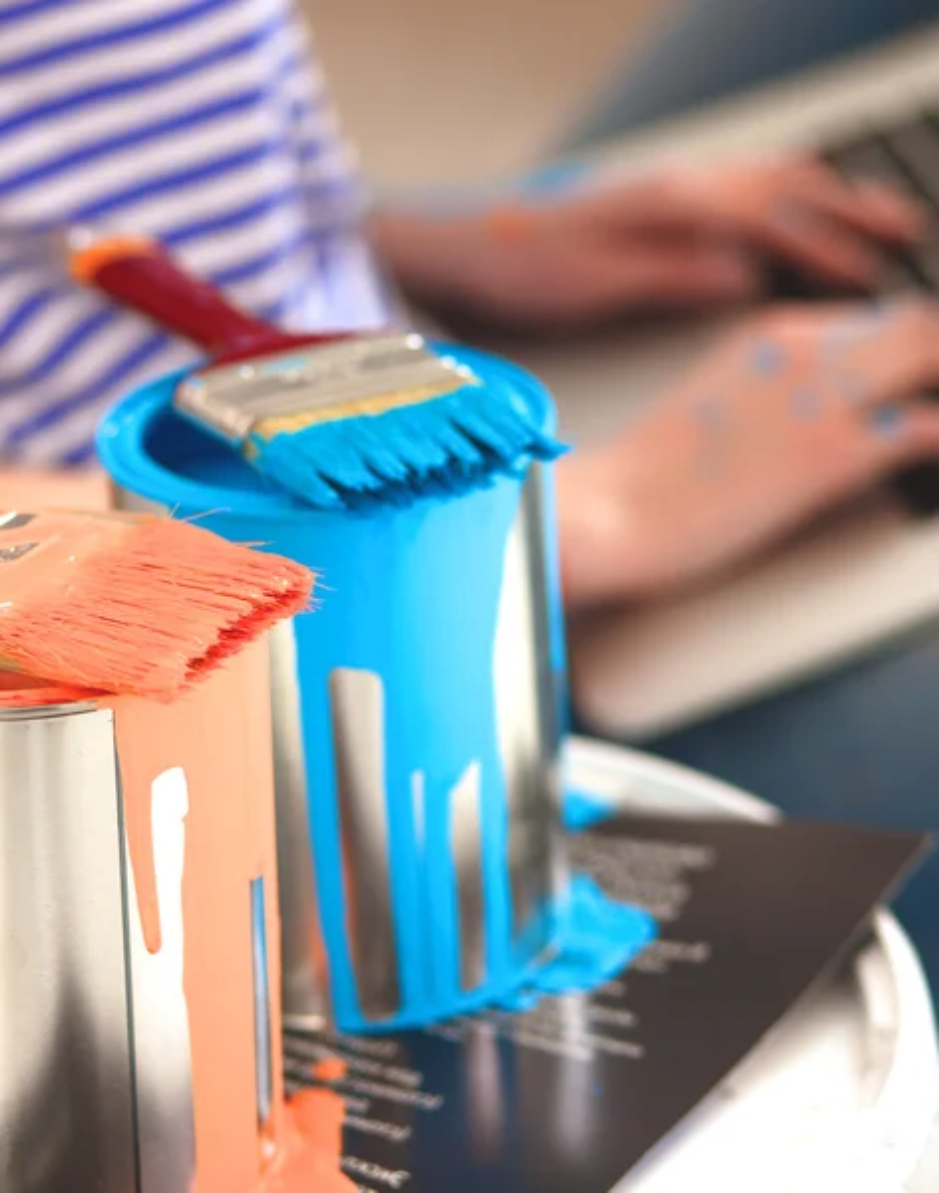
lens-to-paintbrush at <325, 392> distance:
610 mm
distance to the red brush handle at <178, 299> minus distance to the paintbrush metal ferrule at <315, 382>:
95 mm
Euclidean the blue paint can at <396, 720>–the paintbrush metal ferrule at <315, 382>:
83 mm
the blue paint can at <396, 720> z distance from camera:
614 mm
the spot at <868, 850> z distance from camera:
692 mm
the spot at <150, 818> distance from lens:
541 mm
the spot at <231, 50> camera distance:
1006 mm
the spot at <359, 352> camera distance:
631 mm
